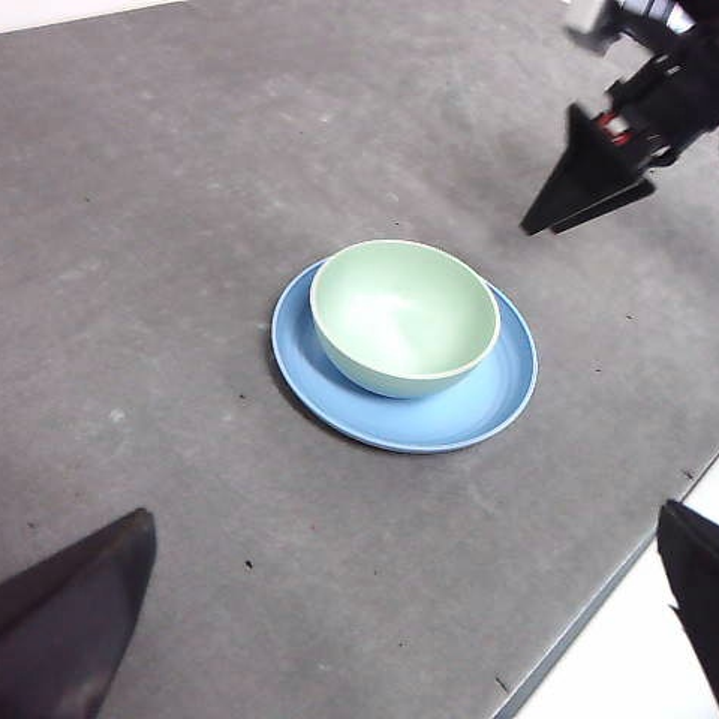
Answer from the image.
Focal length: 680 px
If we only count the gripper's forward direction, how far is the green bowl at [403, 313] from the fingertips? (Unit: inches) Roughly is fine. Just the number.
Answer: 17
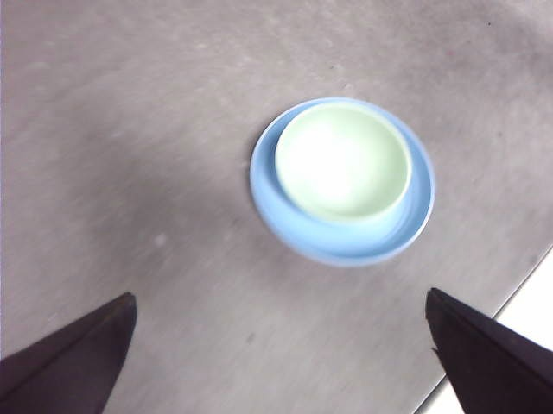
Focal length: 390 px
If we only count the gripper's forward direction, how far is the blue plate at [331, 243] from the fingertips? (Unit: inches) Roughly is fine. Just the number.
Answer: 11
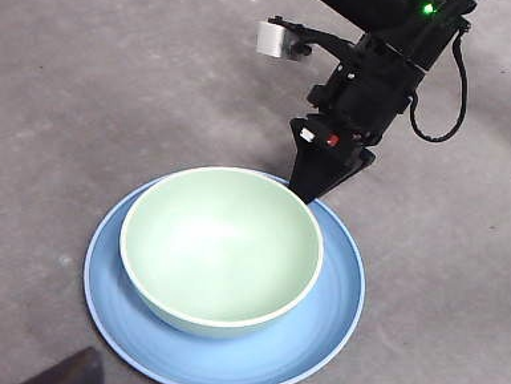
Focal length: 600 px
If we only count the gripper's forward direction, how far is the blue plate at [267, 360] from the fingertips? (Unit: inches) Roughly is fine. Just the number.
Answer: 10
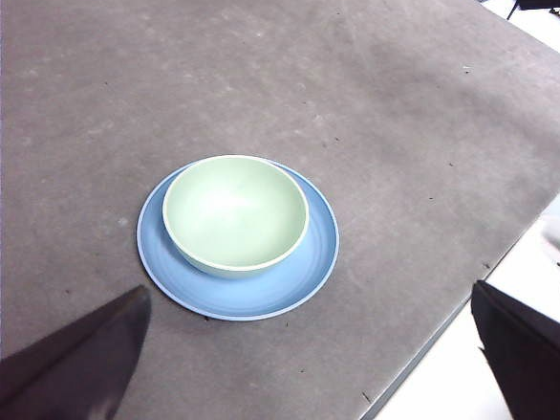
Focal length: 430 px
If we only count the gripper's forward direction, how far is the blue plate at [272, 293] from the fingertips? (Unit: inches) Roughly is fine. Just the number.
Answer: 10
